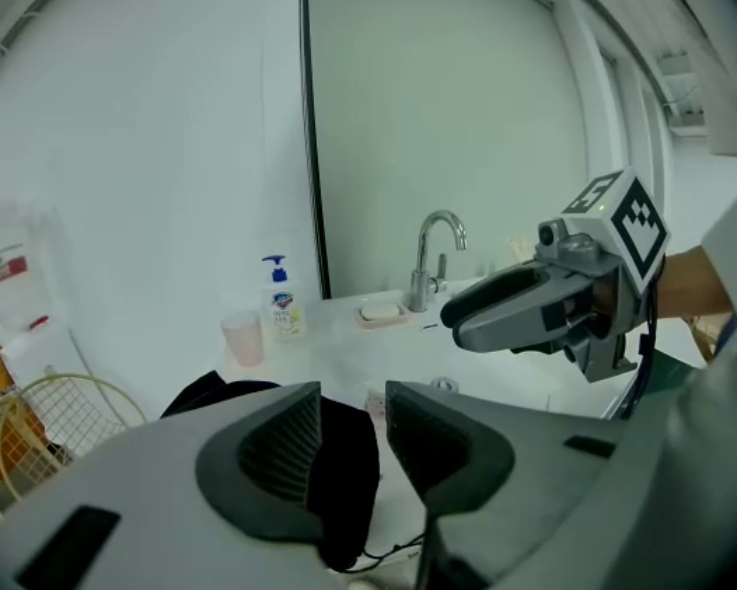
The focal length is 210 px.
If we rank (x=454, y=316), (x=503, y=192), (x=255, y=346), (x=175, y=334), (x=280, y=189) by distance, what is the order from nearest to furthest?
1. (x=454, y=316)
2. (x=255, y=346)
3. (x=280, y=189)
4. (x=175, y=334)
5. (x=503, y=192)

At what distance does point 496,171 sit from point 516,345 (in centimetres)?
89.0

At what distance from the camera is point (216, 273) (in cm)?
47.1

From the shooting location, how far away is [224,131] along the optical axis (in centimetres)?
35.5

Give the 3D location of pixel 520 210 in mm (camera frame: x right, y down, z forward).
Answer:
(677, -359, 795)

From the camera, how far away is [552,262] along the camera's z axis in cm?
15.6

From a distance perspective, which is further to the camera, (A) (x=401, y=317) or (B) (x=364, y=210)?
(B) (x=364, y=210)

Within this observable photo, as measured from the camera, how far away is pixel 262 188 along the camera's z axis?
0.429m

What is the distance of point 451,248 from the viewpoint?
0.768 meters

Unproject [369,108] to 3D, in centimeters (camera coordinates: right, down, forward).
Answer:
(1.1, -59.5, 53.9)

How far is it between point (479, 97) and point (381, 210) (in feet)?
2.116

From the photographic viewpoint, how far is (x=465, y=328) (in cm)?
13.7

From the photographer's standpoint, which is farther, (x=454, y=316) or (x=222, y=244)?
(x=222, y=244)

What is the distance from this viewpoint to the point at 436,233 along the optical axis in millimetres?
732

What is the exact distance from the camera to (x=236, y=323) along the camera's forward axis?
14.34 inches

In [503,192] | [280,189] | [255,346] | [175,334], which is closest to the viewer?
[255,346]

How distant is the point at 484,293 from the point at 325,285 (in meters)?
0.559

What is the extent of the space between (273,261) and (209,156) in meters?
0.317

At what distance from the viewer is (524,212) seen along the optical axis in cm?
80.3

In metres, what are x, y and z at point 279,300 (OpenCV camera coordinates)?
(-0.190, 0.014, 0.433)

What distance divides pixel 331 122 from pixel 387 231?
397 millimetres

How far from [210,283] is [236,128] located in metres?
0.398

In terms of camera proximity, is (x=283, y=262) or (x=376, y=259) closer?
(x=283, y=262)
